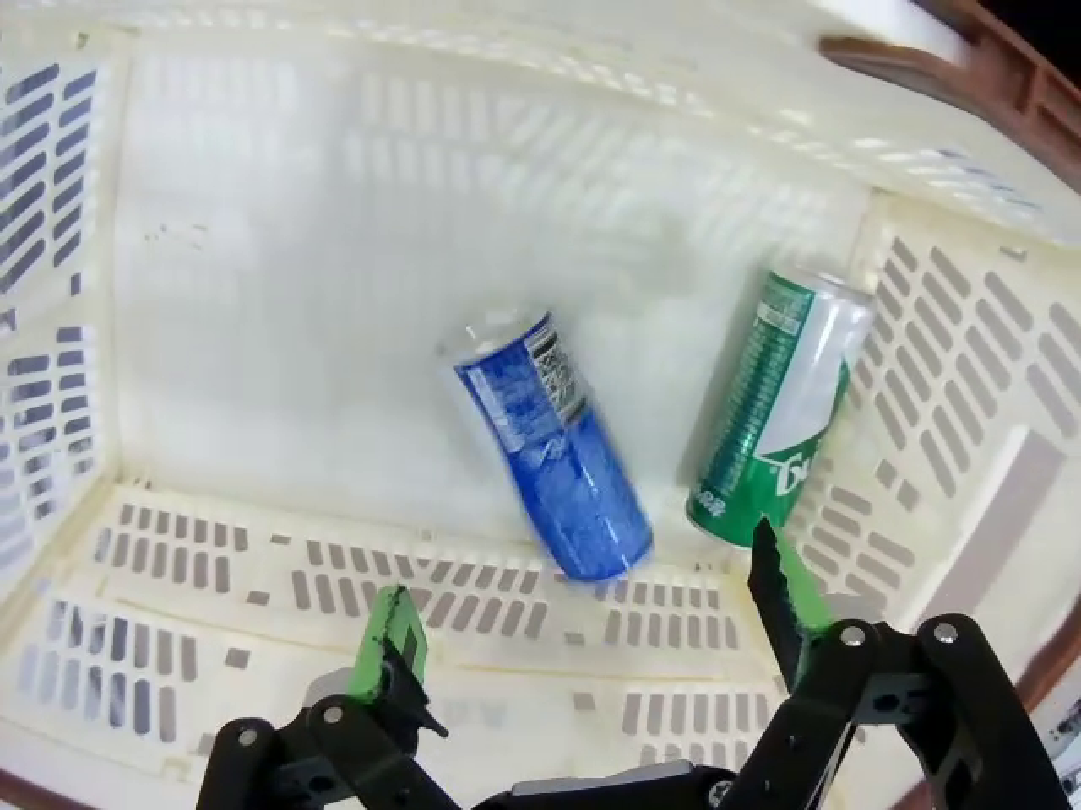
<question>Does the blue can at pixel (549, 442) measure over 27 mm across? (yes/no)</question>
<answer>yes</answer>
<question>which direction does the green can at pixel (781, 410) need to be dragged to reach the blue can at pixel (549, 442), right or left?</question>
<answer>left</answer>
